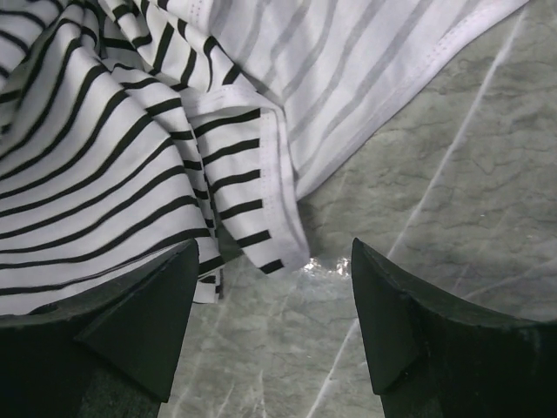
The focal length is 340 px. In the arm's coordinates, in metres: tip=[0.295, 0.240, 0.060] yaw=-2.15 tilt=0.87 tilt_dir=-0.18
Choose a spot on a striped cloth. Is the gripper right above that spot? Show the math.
Striped cloth: pixel (159, 119)
Going straight down, the gripper lands at: (307, 235)
Gap right in the picture ~ -0.083 m
Gap up in the picture ~ 0.064 m
Picture right, in the arm's axes = (cos(yaw), sin(yaw)) = (cos(-2.15), sin(-2.15)) = (-0.547, -0.837)
Picture up, in the arm's axes = (-sin(yaw), cos(yaw)) = (0.837, -0.547)
Move = gap right * picture right + gap up * picture up = -0.083 * (-0.547, -0.837) + 0.064 * (0.837, -0.547) = (0.099, 0.034) m
Goal = tip + move = (0.295, 0.240) + (0.099, 0.034) = (0.394, 0.274) m
Length of the move = sqrt(0.099**2 + 0.034**2) = 0.105 m
Lined up (within 0.02 m)? 0.105 >= 0.02, so no
